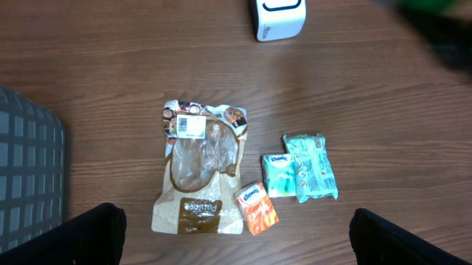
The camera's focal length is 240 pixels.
Question: How far are you from the barcode label at pixel <190, 124>? Measure from the fingertips. I need it in mm. Just the number.
Answer: 328

Question: Sideways, where's the grey gridded basket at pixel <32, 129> compared to the fingertips, in mm?
Answer: left by 267

Question: How far to the side of the end effector does the white barcode scanner lie, in mm?
Answer: right by 73

Question: Ignoring left-right and up-down, how far ahead of the fingers along the gripper's pointing direction is the white barcode scanner, in mm? Just the number.
Answer: 398

Question: How much more forward travel do the fingers need to be level with the grey gridded basket, in mm? Just the number.
Answer: 208

